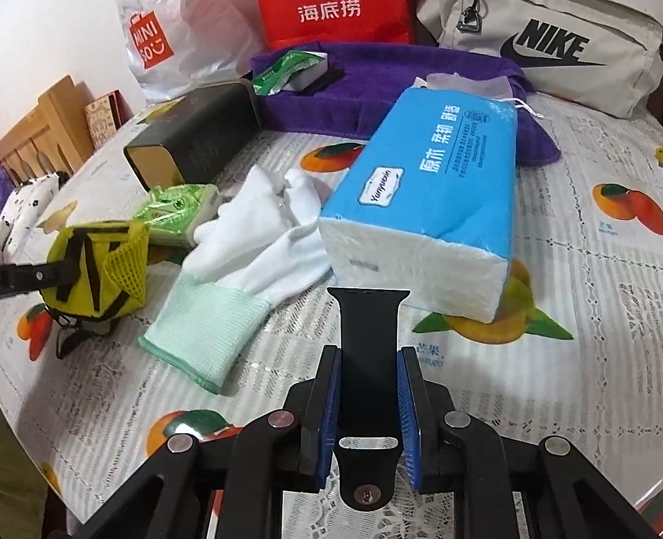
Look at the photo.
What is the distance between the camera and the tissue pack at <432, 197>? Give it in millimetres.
Its depth is about 139 millimetres.

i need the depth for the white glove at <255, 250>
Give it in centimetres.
Estimated at 20.5 centimetres.

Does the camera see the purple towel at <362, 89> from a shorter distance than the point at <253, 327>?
no

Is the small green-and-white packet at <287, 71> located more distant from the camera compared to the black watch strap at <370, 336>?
yes

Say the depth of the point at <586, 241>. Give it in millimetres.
174 millimetres or so.

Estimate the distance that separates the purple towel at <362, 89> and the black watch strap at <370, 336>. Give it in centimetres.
Roughly 32.8 centimetres.

